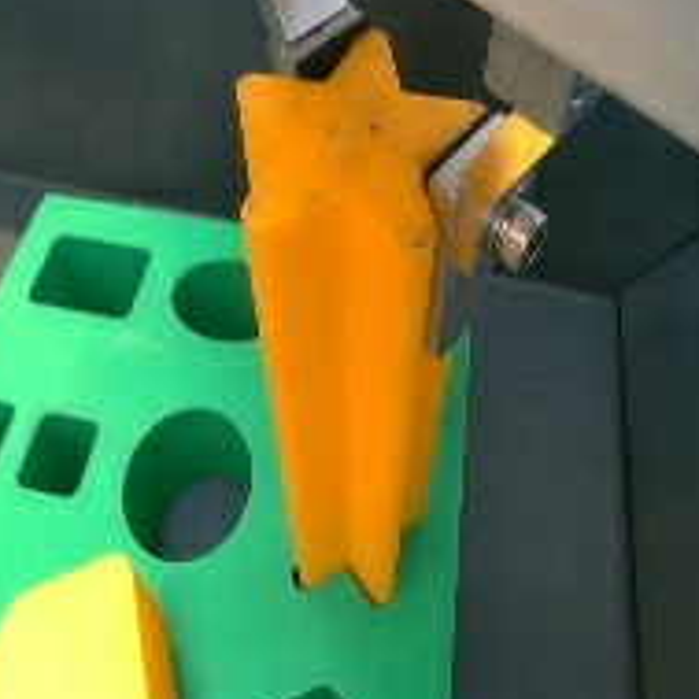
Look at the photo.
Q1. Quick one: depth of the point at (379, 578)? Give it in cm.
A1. 20.0

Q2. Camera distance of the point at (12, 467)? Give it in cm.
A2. 24.0

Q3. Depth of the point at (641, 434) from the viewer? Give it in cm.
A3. 29.4

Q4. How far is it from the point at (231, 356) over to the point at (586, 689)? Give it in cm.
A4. 19.3

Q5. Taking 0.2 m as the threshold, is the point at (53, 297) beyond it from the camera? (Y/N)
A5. Y

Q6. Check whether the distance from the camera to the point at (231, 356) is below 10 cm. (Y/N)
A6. N

